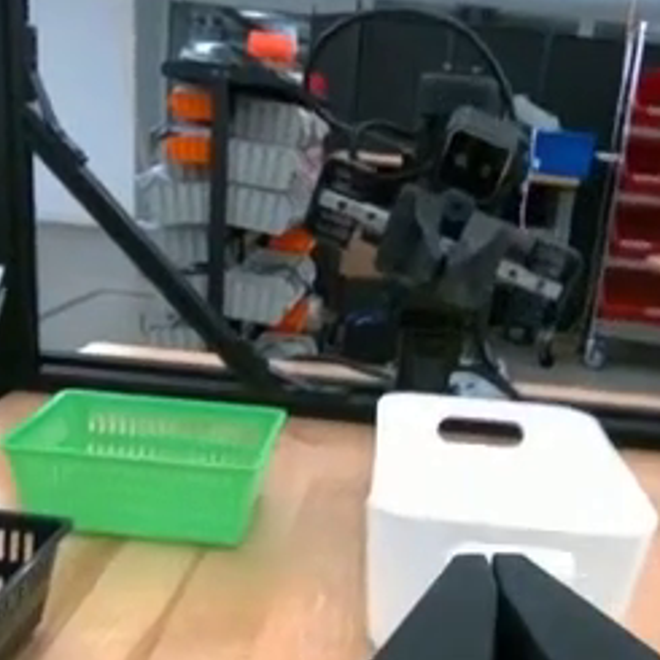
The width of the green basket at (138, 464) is 0.14 m.
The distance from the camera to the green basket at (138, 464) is 0.48 m.
